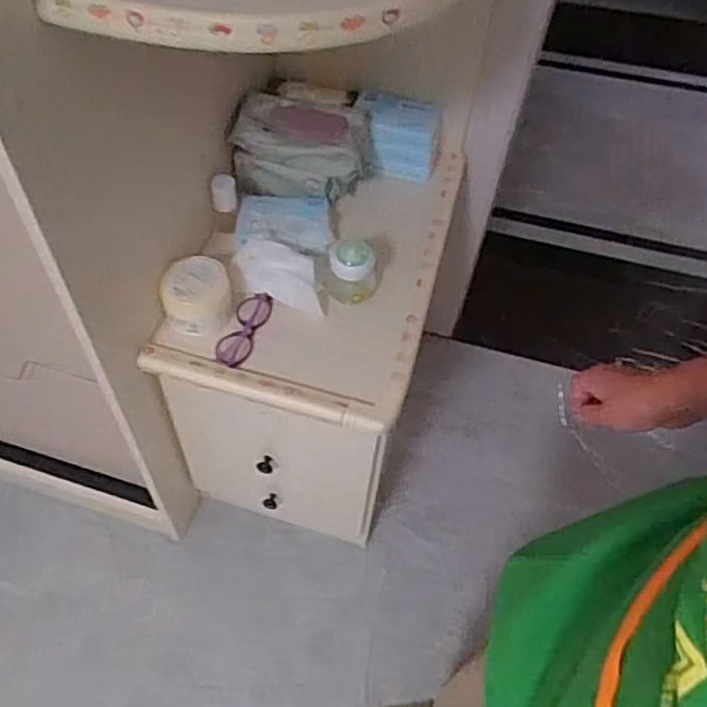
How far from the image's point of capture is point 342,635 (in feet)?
3.996

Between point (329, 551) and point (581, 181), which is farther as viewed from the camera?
point (581, 181)

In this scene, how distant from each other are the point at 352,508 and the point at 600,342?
79.6 cm

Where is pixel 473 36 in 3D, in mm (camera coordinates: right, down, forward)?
(185, -492, 984)

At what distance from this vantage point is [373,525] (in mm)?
1304

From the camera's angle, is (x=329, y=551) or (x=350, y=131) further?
(x=329, y=551)

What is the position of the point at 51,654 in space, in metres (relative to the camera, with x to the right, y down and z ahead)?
(-0.516, 0.504, 1.176)

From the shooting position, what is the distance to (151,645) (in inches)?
46.68

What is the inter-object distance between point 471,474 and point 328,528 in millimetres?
313

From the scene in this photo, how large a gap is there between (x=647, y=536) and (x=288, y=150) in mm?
669

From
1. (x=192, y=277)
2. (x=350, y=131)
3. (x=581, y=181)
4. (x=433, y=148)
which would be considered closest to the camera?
(x=192, y=277)

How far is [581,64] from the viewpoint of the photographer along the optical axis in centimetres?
209.4

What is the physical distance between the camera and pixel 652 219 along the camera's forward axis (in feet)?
6.282

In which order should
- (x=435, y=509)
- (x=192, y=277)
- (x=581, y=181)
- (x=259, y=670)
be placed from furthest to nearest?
(x=581, y=181), (x=435, y=509), (x=259, y=670), (x=192, y=277)

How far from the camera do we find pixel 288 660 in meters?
1.192

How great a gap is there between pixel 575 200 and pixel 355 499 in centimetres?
115.8

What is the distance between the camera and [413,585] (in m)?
1.262

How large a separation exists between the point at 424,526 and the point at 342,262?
62.4 centimetres

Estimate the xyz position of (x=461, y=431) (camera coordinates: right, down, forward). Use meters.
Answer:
(0.222, 0.153, 1.426)

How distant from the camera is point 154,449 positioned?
1113mm

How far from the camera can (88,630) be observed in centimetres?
119.2

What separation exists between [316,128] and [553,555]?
63.7cm
